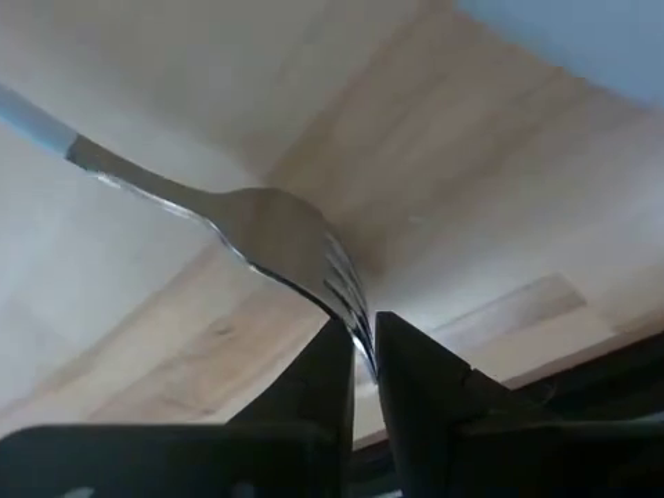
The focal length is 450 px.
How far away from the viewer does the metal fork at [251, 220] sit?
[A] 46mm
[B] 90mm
[B] 90mm

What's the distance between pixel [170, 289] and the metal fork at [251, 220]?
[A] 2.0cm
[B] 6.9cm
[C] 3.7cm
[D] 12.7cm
[C] 3.7cm

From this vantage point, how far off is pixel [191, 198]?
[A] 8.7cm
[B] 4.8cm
[A] 8.7cm

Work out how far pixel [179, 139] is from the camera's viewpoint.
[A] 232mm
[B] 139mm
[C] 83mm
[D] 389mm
[C] 83mm

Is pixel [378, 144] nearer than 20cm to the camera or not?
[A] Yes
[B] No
[A] Yes

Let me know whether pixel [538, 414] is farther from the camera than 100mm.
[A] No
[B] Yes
[A] No

